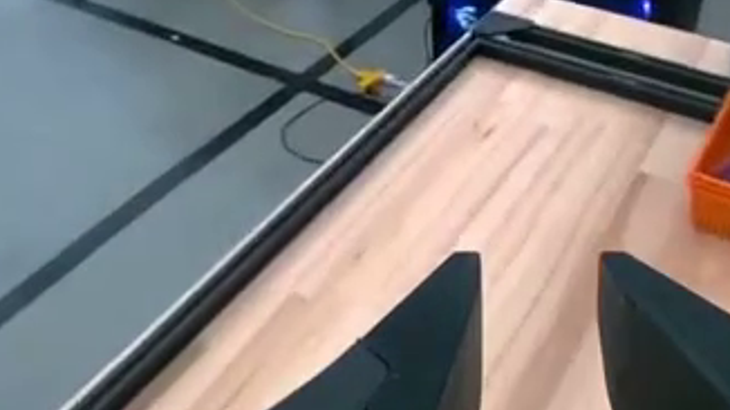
Input: By how much does the camera's distance to the point at (384, 61) exceed its distance to the point at (339, 202)?
Output: 1.88 m
Input: How far does the camera sit from the point at (408, 41)?
Output: 2.69 m
Input: Is the separation between the point at (104, 79) and the camera under 6 m?
Output: Yep
Input: Depth estimate for the point at (281, 124), please.
Output: 2.35 m
Input: how far the point at (104, 79) from the point at (339, 202)
Output: 2.12 m
Input: the point at (14, 191) vs the point at (543, 337), which is further away
Output: The point at (14, 191)
